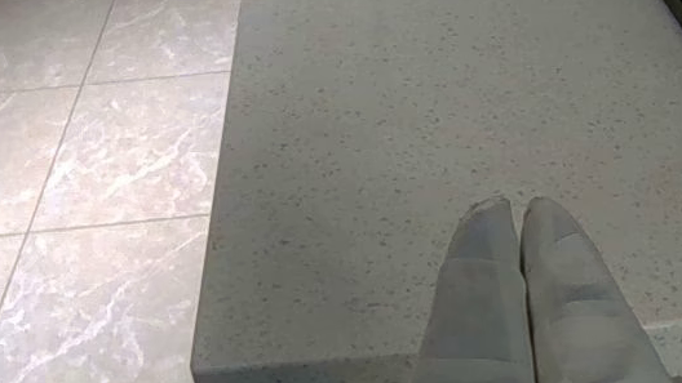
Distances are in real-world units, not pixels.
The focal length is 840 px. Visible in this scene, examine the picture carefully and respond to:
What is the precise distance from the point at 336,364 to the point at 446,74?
24.6 centimetres

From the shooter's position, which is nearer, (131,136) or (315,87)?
(315,87)

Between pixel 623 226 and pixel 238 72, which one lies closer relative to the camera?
pixel 623 226

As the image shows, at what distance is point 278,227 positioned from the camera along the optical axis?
1.411 feet

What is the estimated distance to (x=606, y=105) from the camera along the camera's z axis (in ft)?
1.619

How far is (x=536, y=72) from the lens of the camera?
1.737 feet

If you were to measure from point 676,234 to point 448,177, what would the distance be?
123 millimetres

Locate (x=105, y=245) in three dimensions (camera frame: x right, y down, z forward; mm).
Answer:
(-480, 117, 1773)

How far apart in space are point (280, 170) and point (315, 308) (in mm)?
112

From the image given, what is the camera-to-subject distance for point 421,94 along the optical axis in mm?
522

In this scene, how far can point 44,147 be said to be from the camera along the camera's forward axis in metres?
2.102

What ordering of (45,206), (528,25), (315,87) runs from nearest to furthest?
(315,87) → (528,25) → (45,206)

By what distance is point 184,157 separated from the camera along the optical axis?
2.004 meters

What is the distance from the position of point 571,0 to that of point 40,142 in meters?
1.760

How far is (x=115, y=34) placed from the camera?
8.423 feet

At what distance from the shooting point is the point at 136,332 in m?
1.561

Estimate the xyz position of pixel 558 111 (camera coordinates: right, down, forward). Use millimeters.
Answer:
(129, -47, 493)

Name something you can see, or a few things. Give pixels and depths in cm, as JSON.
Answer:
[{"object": "tiled floor", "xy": [38, 312], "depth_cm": 162.6}]
